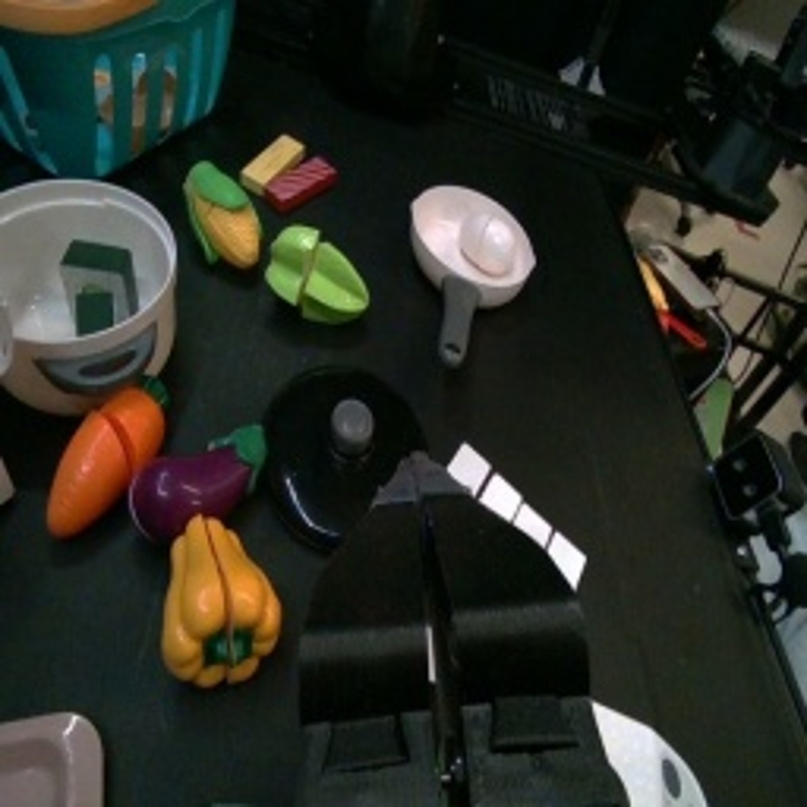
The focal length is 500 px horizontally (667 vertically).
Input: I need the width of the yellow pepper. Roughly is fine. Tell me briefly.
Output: I'd estimate 5 cm.
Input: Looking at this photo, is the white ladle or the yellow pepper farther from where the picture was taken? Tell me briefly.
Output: It would be the white ladle.
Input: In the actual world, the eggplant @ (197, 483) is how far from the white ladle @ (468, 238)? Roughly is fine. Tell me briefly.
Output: About 29 cm, straight-line.
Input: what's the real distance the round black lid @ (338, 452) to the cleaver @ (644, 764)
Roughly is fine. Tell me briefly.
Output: My estimate is 20 cm.
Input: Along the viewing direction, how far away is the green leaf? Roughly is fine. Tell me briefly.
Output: Roughly 36 cm from the viewpoint.
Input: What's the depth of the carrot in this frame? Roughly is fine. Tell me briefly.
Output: 25 cm, roughly.
